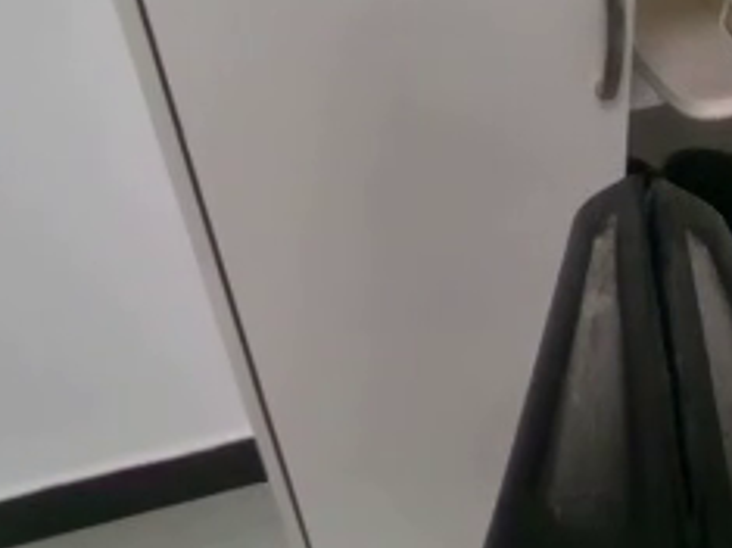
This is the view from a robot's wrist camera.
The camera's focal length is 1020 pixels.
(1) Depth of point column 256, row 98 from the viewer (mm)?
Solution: Depth: 513 mm.
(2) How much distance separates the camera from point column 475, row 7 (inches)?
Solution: Maybe 19.9 in.
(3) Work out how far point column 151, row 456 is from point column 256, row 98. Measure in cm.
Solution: That's roughly 66.9 cm.
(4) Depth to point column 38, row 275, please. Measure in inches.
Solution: Around 36.6 in.
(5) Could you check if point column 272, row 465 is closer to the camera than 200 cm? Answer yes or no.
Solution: yes
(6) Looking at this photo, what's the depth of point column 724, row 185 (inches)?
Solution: Somewhere near 33.2 in.
